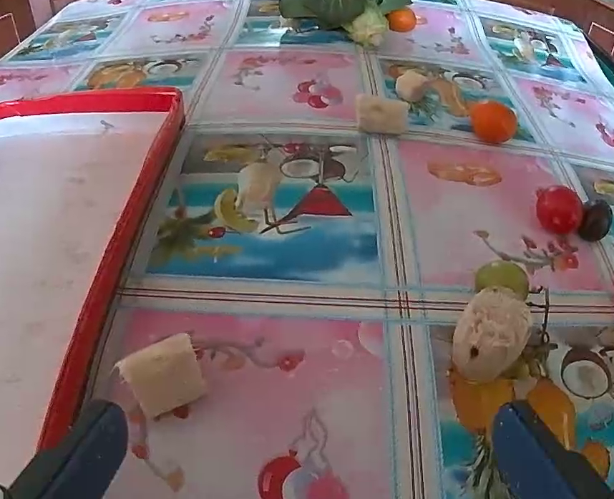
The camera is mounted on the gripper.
How much deeper does point (383, 49) sit in the image than point (184, 177), in centimeters? 14.5 centimeters
Say whether the green fruit seen at (502, 275) sits closer to the lens than the pale chunk seen at (492, 335) does. Answer yes or no. no
Along the viewing direction, how far away is point (197, 142), in centimeters? 29.0 centimeters
is the camera less than 10 centimeters away from point (575, 308)
Answer yes or no. no
